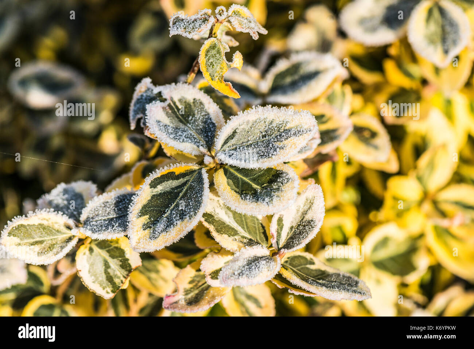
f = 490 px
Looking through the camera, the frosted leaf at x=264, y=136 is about 14 cm away.
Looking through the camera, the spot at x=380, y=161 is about 20 cm away.
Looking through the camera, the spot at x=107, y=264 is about 15 cm away.
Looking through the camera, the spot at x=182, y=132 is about 14 cm away.
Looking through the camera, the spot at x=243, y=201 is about 13 cm away.
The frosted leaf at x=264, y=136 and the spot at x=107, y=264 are 6 cm apart.
